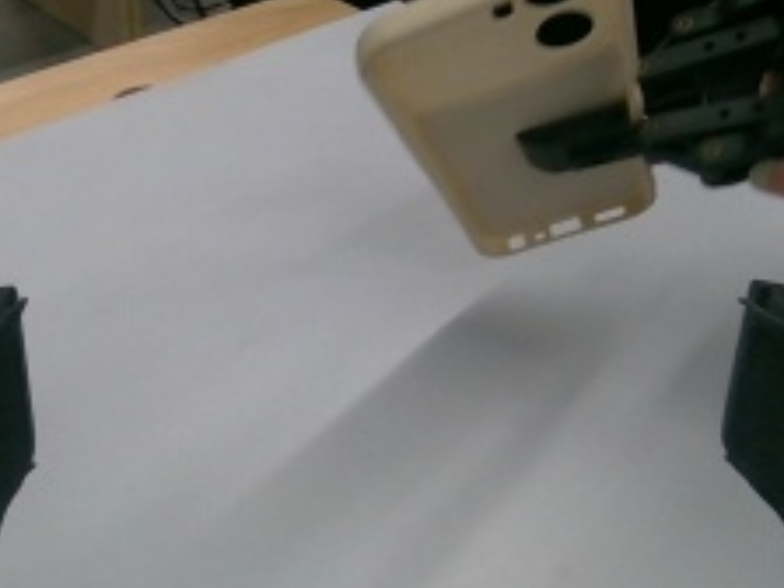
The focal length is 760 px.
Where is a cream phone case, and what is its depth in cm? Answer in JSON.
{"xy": [502, 54], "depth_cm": 24.5}
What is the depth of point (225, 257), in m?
0.40
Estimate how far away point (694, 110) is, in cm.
26.0
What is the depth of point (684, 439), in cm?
33.1
